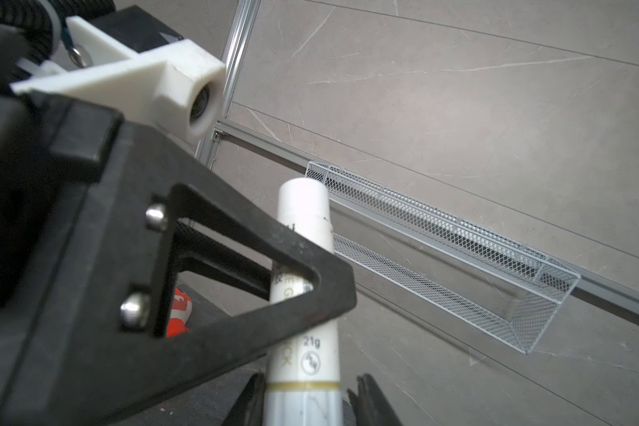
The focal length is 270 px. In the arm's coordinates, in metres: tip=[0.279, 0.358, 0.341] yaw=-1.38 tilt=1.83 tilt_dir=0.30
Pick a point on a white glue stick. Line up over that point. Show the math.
White glue stick: at (304, 410)
Going straight down, the gripper lands at: (309, 385)
Error right in the picture: about -0.003 m
Error up in the picture: about -0.016 m
Picture right, in the arm's axes = (cos(yaw), sin(yaw)) = (cos(-1.38), sin(-1.38)) = (0.190, -0.982)
Picture up, in the arm's axes = (-sin(yaw), cos(yaw)) = (0.982, 0.190)
Move = error right * picture right + error up * picture up = -0.003 * (0.190, -0.982) + (-0.016) * (0.982, 0.190) = (-0.016, 0.000) m
Target = tip + move = (0.279, 0.358) + (-0.016, 0.000) = (0.263, 0.358) m
Distance to move = sqrt((-0.016)^2 + 0.000^2) = 0.016 m
Lined up before moving (within 0.02 m)? 0.016 < 0.02, so yes
